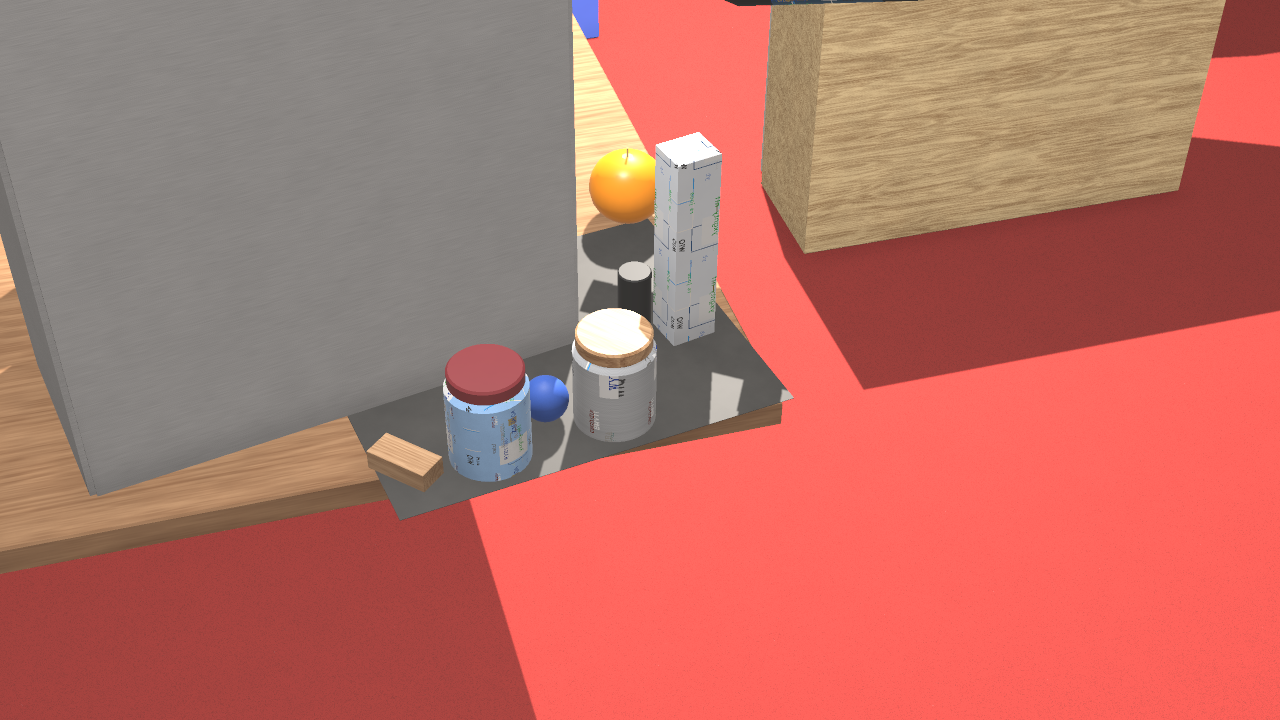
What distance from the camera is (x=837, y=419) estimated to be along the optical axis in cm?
247.9

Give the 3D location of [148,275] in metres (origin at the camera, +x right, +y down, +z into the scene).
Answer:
(-0.395, -0.068, 1.370)

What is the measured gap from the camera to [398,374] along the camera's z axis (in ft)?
5.11

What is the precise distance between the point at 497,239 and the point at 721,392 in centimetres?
25.4

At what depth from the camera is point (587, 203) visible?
1825mm

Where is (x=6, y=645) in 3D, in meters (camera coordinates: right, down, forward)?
(-0.796, 0.359, 2.140)

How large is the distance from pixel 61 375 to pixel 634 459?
112.9cm

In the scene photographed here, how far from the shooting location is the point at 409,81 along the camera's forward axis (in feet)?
4.53

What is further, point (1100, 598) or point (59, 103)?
point (1100, 598)

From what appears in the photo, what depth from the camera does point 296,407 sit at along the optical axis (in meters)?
1.52

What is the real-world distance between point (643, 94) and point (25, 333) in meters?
1.71

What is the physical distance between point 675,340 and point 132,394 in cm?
50.5

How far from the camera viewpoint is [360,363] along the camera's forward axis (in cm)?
152.9

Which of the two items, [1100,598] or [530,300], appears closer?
[530,300]

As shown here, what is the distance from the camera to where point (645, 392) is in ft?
4.93

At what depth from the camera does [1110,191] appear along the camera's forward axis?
2.90m
